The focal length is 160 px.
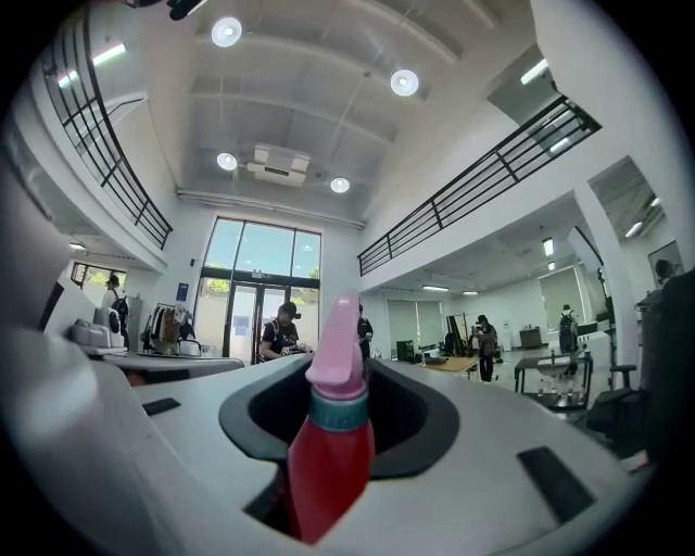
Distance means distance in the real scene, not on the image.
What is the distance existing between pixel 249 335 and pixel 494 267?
670.9 centimetres

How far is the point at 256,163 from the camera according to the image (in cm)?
344.9

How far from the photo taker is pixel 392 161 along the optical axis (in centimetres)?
390.1

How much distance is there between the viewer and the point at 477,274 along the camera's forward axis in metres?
3.93

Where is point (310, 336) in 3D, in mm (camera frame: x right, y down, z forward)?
(-974, 1696, 4441)

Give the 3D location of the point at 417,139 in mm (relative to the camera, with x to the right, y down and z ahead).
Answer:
(1760, -3297, 3069)

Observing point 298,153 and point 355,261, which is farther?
point 355,261

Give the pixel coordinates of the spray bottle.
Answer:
(332, 434)

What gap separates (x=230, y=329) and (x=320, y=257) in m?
3.31

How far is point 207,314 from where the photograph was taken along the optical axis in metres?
3.54

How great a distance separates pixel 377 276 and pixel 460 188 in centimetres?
272.1

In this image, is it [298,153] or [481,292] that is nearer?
[298,153]

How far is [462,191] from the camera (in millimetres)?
2321

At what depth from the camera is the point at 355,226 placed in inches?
220.86

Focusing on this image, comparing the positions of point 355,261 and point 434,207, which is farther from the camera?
point 355,261

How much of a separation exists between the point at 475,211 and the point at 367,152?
3.65 metres

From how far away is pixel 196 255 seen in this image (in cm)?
361.1

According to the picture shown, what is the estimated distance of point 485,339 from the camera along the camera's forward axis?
2.67 metres
